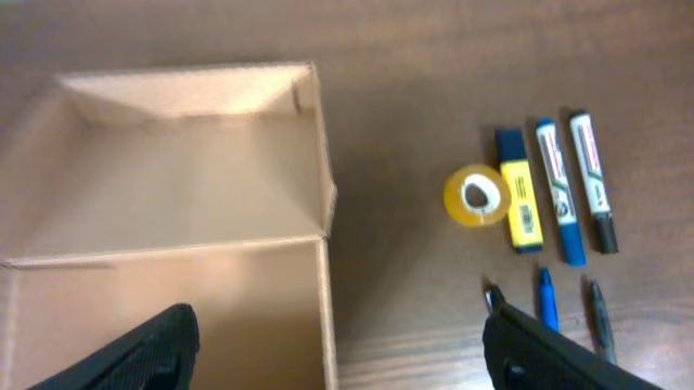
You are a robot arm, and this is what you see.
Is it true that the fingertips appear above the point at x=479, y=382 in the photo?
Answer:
Yes
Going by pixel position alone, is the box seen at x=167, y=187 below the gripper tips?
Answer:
No
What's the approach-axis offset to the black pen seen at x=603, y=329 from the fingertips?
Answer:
158 millimeters
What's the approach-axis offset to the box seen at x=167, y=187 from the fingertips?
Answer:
158 millimeters
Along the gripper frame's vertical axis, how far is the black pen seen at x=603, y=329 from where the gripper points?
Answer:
Down 173 millimeters
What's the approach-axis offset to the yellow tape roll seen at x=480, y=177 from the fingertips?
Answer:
226 millimeters
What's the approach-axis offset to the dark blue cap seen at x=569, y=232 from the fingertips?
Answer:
203 millimeters
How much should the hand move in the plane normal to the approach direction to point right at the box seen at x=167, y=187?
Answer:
Left 130 millimeters; down 34 millimeters
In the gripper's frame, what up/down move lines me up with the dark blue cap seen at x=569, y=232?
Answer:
Down 99 millimeters
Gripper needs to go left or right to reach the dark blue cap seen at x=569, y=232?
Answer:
Right
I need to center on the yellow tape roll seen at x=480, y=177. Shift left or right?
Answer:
Right
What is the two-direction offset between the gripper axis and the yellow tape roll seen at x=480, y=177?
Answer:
Right 122 millimeters; down 54 millimeters
